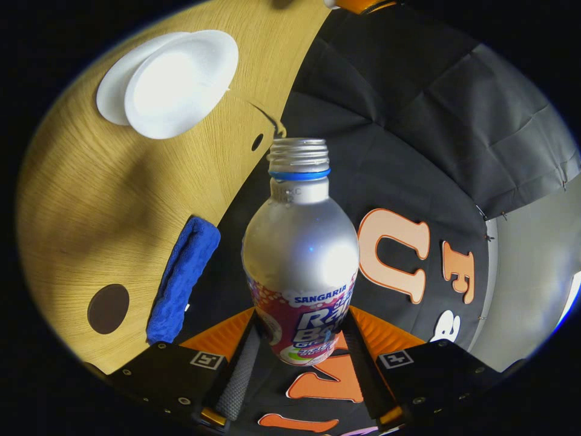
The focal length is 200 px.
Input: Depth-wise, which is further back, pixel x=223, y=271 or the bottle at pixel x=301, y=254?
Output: pixel x=223, y=271
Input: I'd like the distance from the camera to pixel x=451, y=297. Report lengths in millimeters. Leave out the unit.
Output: 508
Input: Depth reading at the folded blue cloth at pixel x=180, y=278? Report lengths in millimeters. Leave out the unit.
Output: 232
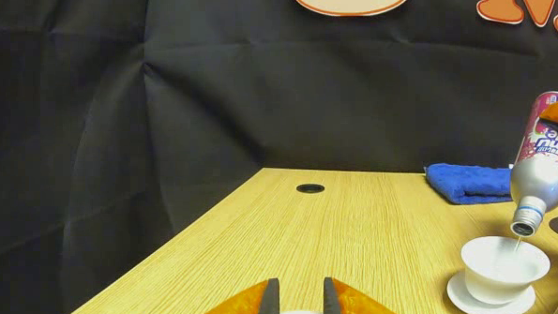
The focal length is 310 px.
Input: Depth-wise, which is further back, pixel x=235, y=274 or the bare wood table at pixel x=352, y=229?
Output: bare wood table at pixel x=352, y=229
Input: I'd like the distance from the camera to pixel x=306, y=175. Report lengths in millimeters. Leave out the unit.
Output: 661
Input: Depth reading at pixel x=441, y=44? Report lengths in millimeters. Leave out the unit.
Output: 519
